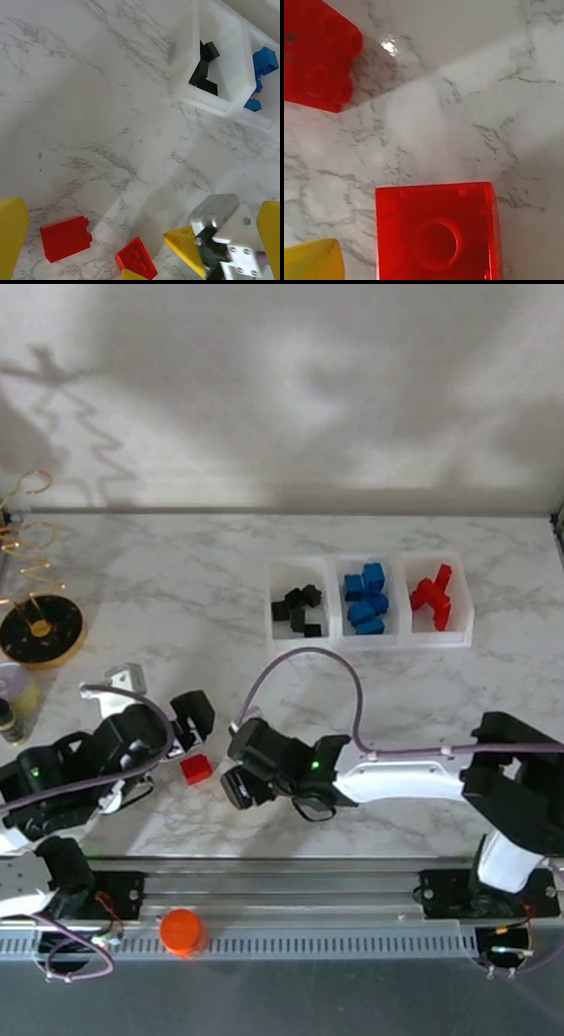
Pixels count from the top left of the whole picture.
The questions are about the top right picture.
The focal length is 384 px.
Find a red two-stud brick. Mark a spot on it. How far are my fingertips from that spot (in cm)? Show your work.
Where the fingertips would meet: pixel (477, 261), depth ≈ 9.3 cm
Red two-stud brick: pixel (441, 262), depth ≈ 10.1 cm
Forward = object depth − fingertip depth = 10.1 − 9.3 = 0.8 cm
Right of the fingertips ≈ -0.9 cm
Down from the fingertips ≈ 0.3 cm
Total distance = √(forward² + right² + down²) = √(0.8² + (-0.9)² + 0.3²) = 1.2 cm
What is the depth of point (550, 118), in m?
0.12
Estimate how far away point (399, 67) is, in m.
0.13
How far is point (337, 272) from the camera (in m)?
0.09
